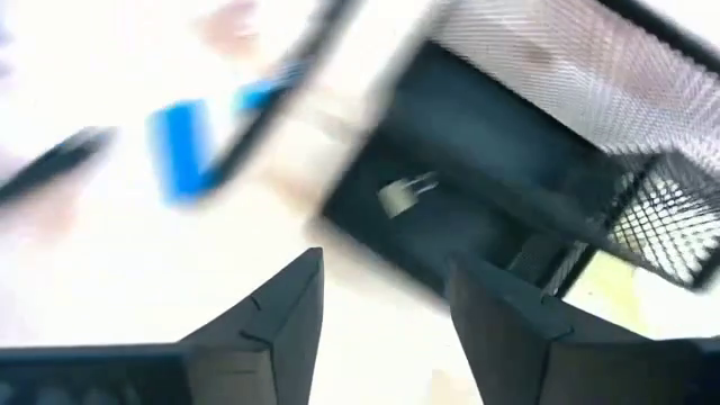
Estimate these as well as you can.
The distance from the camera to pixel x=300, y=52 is nineteen centimetres.
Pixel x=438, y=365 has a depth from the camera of twenty-one centimetres.
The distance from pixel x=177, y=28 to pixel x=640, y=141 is twenty-five centimetres.
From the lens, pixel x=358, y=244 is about twenty centimetres away.
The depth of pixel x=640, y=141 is nineteen centimetres.
